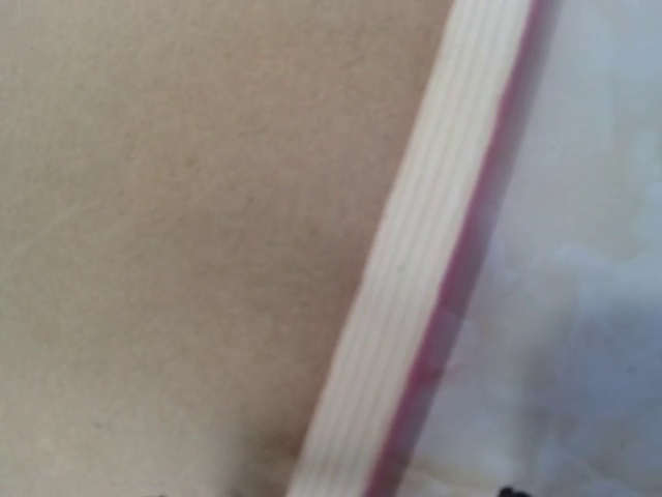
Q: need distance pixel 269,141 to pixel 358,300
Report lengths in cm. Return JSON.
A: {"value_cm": 4.4}
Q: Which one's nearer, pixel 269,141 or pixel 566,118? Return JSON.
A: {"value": "pixel 566,118"}
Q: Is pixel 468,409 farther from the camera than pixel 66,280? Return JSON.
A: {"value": false}
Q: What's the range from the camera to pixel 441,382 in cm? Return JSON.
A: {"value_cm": 10.7}
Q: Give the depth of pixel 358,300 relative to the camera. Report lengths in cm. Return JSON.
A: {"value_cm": 11.5}
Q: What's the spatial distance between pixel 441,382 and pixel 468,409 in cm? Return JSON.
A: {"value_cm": 0.8}
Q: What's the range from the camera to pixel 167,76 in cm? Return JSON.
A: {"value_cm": 13.3}
